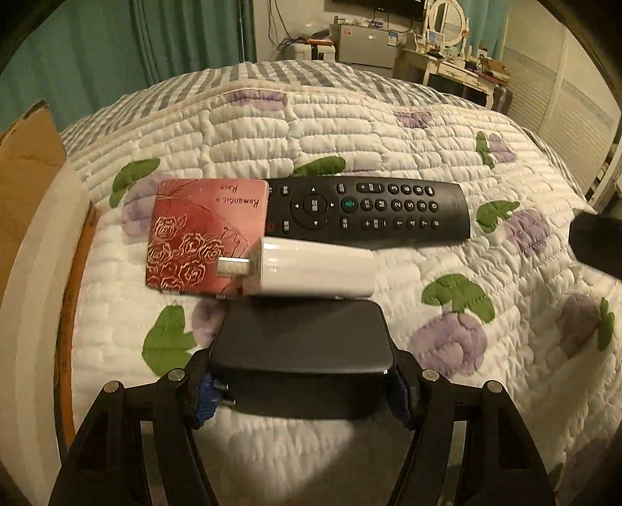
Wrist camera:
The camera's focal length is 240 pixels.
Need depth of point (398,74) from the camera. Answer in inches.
50 in
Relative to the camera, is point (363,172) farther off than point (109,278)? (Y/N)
Y
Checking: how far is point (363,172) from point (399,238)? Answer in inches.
2 in
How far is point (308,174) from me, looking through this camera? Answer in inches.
6 in
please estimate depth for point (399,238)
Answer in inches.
5 in
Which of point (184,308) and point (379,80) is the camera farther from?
Point (379,80)
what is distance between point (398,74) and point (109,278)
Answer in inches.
81 in
